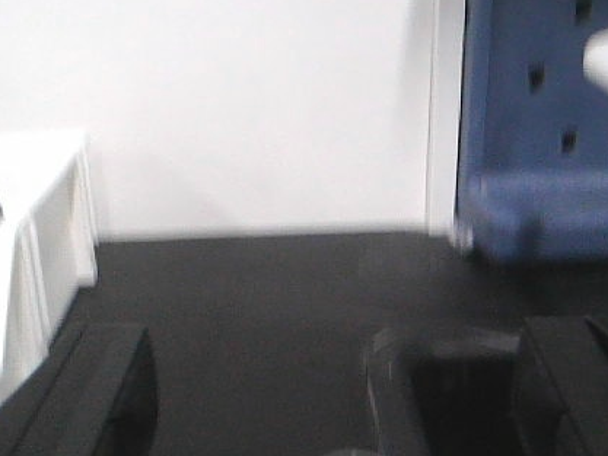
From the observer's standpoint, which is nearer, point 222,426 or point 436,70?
point 222,426

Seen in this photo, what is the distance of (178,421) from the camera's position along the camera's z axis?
1.440 ft

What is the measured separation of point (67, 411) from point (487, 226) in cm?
52.8

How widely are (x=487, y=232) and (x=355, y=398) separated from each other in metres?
0.207

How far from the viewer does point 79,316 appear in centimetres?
55.5

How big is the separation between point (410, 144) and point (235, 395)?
0.306 meters

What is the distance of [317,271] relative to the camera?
1.998 feet

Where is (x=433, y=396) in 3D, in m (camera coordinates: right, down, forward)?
(0.080, 0.104, 0.453)

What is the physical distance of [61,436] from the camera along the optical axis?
8.8 centimetres

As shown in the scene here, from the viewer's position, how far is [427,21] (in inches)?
24.39

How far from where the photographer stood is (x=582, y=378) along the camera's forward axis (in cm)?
9.5

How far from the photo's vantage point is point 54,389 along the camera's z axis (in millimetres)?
98

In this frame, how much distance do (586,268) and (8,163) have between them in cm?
47.3

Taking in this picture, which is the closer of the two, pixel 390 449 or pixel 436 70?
pixel 390 449

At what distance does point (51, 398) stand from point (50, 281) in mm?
428

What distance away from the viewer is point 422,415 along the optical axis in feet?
1.432

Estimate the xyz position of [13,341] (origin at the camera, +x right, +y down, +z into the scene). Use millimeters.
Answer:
(-162, 63, 420)

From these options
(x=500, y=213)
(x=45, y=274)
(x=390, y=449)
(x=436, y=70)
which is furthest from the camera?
(x=436, y=70)

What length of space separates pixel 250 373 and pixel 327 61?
29.0 cm

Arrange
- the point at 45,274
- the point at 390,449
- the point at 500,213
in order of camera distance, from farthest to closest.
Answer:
1. the point at 500,213
2. the point at 45,274
3. the point at 390,449

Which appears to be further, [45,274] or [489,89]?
[489,89]

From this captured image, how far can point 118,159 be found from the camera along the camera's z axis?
0.659m

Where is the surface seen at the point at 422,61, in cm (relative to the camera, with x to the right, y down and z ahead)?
(10.5, -14.8, 63.4)
